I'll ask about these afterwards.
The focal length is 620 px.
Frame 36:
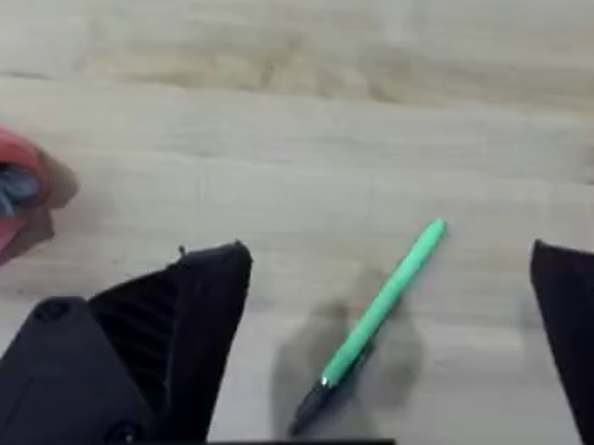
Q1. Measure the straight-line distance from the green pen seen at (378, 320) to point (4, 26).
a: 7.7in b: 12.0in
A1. b: 12.0in

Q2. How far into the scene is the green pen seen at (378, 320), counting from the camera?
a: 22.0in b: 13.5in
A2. b: 13.5in

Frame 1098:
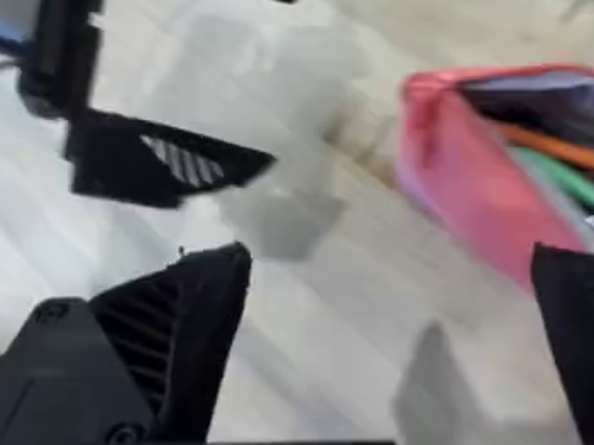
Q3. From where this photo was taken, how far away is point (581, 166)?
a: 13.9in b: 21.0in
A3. a: 13.9in

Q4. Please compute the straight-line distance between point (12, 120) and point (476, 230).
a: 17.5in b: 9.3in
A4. a: 17.5in

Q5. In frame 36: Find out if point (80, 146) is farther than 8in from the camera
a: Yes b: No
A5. a: Yes

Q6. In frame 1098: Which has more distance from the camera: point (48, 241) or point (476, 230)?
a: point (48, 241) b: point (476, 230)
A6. a: point (48, 241)

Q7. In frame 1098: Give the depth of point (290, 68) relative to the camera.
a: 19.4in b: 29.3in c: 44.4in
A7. a: 19.4in

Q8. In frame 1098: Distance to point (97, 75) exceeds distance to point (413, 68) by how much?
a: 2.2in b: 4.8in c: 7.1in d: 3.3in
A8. b: 4.8in

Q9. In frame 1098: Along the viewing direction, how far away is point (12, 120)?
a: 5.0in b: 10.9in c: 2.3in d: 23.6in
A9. d: 23.6in

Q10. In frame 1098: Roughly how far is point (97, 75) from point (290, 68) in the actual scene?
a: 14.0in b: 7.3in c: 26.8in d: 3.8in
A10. b: 7.3in

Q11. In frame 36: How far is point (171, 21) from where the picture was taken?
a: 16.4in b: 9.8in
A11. a: 16.4in

